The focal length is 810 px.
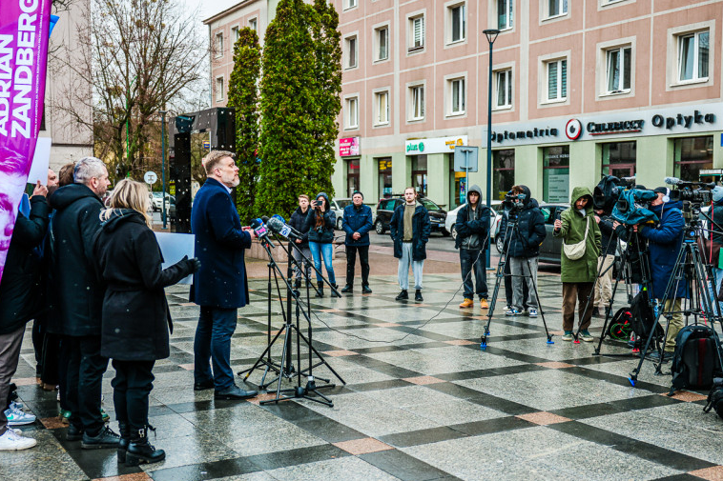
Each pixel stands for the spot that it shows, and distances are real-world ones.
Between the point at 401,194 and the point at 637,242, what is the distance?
28436 millimetres

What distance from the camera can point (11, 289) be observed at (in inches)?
215

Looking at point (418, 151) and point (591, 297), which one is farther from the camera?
point (418, 151)

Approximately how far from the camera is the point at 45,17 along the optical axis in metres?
5.35

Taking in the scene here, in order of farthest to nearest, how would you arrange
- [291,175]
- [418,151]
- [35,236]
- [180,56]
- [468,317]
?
[418,151]
[180,56]
[291,175]
[468,317]
[35,236]

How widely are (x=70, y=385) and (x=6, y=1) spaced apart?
2.62 meters

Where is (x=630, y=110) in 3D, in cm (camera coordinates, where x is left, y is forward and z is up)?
(-905, 2718, 437)

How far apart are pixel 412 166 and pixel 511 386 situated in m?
31.5

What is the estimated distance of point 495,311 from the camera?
12.4 m

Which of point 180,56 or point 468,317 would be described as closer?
point 468,317

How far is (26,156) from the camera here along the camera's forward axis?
5.28 m

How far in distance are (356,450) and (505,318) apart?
6.63m

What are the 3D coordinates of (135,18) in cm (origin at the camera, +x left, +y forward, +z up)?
(769, 2774, 758)

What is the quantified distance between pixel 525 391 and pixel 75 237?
3.99 meters

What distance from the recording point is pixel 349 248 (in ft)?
48.2

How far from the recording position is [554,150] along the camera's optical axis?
30.7m

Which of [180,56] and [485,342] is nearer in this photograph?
[485,342]

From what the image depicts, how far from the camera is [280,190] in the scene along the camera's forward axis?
22675mm

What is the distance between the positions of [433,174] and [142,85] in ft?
46.0

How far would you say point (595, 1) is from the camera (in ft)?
92.1

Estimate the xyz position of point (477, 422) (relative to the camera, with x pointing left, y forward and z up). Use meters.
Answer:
(-0.88, 6.10, -1.38)

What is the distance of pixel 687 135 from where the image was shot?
2557 cm

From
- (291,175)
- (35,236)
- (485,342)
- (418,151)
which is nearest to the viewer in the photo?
(35,236)
